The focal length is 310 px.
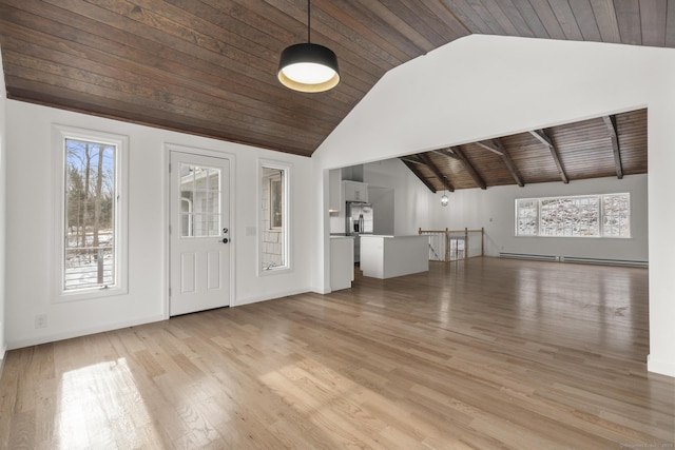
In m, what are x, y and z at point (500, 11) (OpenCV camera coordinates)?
(1.45, -1.91, 2.80)

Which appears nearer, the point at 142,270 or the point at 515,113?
the point at 515,113

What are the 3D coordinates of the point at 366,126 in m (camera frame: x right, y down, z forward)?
(0.44, -1.49, 4.79)

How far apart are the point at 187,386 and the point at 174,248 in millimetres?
2223

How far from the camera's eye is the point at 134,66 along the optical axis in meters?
3.18

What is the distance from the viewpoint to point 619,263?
916 cm

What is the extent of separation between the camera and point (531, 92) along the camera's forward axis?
3.17 meters

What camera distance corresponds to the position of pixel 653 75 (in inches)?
99.4

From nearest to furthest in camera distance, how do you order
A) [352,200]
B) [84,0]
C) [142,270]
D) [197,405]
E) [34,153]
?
[197,405]
[84,0]
[34,153]
[142,270]
[352,200]

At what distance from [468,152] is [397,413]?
977cm

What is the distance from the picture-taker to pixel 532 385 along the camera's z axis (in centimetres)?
238

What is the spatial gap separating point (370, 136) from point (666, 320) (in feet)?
12.2

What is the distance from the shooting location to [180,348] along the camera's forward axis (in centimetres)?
310

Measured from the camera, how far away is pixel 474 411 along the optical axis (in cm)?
204

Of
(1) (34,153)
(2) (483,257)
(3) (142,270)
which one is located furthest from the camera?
(2) (483,257)

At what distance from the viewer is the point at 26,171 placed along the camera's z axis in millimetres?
3139

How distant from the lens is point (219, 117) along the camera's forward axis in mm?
4164

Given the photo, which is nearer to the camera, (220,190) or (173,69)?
(173,69)

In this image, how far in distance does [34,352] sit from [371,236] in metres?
5.69

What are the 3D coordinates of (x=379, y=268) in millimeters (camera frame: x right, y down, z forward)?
(933, 969, 7043)

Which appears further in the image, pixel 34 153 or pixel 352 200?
pixel 352 200

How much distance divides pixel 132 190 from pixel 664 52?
5.28 meters

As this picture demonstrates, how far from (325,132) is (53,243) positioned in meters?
3.82
